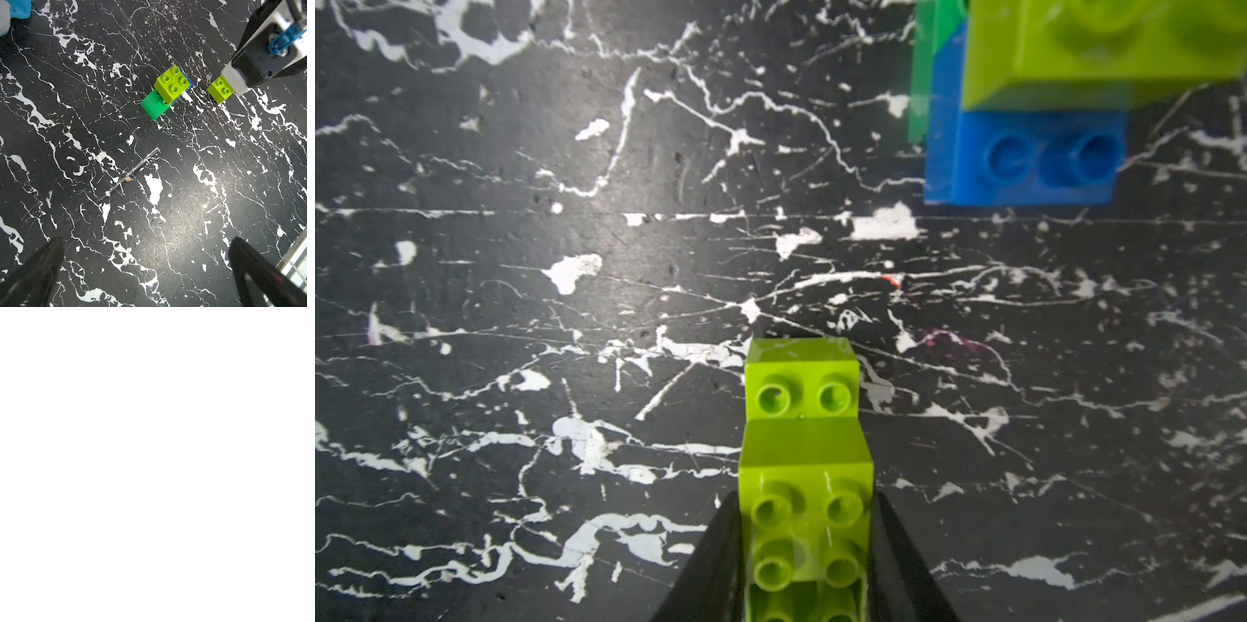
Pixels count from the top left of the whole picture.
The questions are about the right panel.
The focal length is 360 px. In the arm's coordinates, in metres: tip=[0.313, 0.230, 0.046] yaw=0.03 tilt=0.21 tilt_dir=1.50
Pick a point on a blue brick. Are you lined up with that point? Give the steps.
Blue brick: pixel (1031, 157)
Going straight down, the gripper lands at: (809, 510)
Gap right in the image ≈ 0.039 m
Gap up in the image ≈ 0.081 m
Image right, in the arm's axes = (cos(yaw), sin(yaw)) = (cos(0.03), sin(0.03)) = (1.000, 0.030)
Image up, in the arm's axes = (-sin(yaw), cos(yaw)) = (-0.030, 1.000)
Move = gap right × image right + gap up × image up = 0.039 × (1.000, 0.030) + 0.081 × (-0.030, 1.000) = (0.037, 0.082) m
Target = tip + move = (0.313, 0.230) + (0.037, 0.082) = (0.350, 0.312) m
Distance to move = √(0.037² + 0.082²) = 0.090 m
Lined up (within 0.02 m)? 0.090 ≥ 0.02, so no
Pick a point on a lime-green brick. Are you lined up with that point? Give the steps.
Lime-green brick: pixel (1109, 35)
Going straight down, the gripper lands at: (809, 510)
Gap right in the image ≈ 0.037 m
Gap up in the image ≈ 0.093 m
Image right, in the arm's axes = (cos(yaw), sin(yaw)) = (cos(0.03), sin(0.03)) = (1.000, 0.030)
Image up, in the arm's axes = (-sin(yaw), cos(yaw)) = (-0.030, 1.000)
Move = gap right × image right + gap up × image up = 0.037 × (1.000, 0.030) + 0.093 × (-0.030, 1.000) = (0.034, 0.094) m
Target = tip + move = (0.313, 0.230) + (0.034, 0.094) = (0.347, 0.324) m
Distance to move = √(0.034² + 0.094²) = 0.100 m
Lined up (within 0.02 m)? 0.100 ≥ 0.02, so no
